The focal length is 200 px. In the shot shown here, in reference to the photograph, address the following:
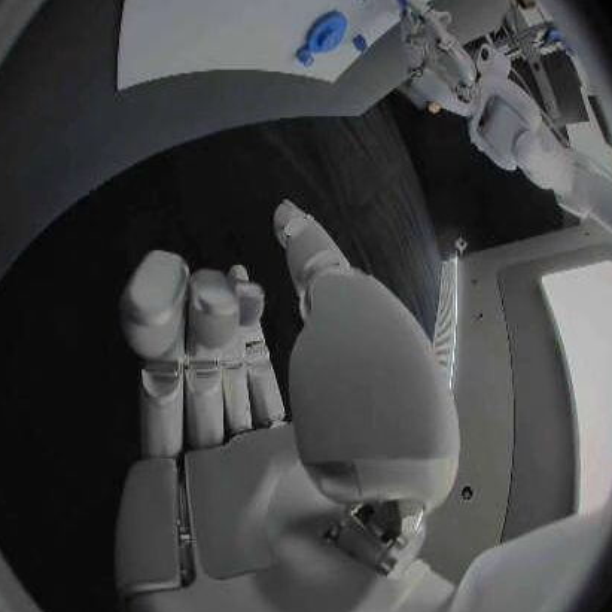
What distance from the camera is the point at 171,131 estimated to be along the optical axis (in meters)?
0.188

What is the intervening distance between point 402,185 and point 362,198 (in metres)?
1.052

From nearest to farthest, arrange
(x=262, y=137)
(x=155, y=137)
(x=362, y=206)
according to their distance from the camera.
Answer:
(x=155, y=137) → (x=262, y=137) → (x=362, y=206)

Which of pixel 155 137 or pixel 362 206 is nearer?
pixel 155 137

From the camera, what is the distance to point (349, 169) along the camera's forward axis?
117.6 centimetres

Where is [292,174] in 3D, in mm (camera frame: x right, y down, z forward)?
(-53, -473, 832)

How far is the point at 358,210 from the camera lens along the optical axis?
120.3 centimetres

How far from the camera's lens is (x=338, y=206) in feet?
3.479

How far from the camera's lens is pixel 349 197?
3.752 ft

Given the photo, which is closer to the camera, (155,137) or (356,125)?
(155,137)

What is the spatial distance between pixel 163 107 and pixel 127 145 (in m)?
0.055

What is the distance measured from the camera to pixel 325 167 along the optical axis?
1.006 metres

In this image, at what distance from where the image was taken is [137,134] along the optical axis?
146mm

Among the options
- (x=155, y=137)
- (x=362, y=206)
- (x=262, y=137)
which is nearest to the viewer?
(x=155, y=137)

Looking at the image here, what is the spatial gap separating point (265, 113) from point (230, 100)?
0.117 meters

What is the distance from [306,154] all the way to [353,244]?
1.581 ft

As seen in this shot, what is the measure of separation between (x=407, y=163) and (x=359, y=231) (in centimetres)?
175.3

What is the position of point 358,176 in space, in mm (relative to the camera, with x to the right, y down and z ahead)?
(366, -704, 1247)

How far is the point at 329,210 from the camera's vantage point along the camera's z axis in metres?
1.002

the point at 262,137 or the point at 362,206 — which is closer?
the point at 262,137

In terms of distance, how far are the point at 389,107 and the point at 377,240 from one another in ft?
6.410

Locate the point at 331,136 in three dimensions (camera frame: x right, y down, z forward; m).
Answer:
(0.174, -0.844, 1.083)

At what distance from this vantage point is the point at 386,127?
6.052 feet
